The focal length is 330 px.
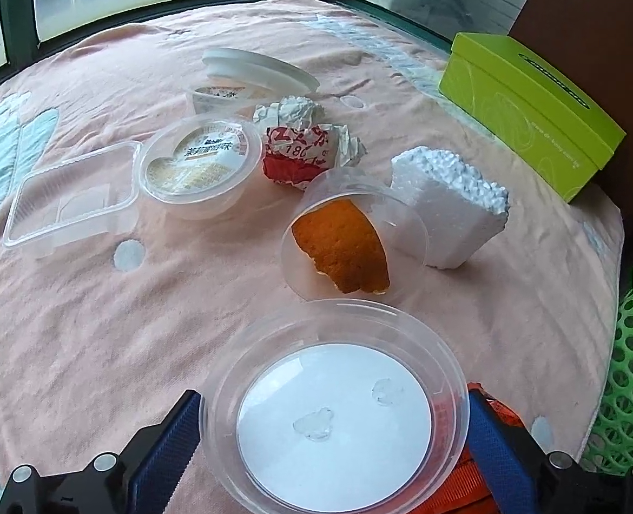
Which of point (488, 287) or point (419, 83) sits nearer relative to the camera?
point (488, 287)

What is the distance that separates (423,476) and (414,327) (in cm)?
5.7

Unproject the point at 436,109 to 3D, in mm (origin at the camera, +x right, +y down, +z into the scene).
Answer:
(125, -162, 317)

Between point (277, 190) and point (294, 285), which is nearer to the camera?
point (294, 285)

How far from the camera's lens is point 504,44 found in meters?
0.30

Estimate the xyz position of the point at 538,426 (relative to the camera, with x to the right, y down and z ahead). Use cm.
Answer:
(12.6, 9.1, 13.9)

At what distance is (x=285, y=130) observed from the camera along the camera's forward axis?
0.537 ft

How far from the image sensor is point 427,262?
0.18 metres

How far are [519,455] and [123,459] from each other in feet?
0.34

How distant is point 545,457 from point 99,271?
0.20 m

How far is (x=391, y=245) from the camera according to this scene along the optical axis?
19.0 cm

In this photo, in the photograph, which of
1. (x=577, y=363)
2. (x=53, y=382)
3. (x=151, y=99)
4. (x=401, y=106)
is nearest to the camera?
(x=53, y=382)

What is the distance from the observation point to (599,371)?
16.6cm

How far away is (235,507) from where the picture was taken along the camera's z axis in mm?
100

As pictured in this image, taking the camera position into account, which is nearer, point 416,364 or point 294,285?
point 416,364

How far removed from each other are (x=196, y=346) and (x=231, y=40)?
380mm

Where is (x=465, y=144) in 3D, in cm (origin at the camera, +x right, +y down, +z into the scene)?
(14.0, -11.2, 28.5)

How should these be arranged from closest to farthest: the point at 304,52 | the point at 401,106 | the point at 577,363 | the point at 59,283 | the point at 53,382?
the point at 53,382 < the point at 59,283 < the point at 577,363 < the point at 401,106 < the point at 304,52

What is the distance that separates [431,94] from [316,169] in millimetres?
250

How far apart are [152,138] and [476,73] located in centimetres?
32.7

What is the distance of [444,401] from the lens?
0.340ft

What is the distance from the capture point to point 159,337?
5.35 inches

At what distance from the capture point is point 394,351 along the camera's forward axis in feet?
0.39
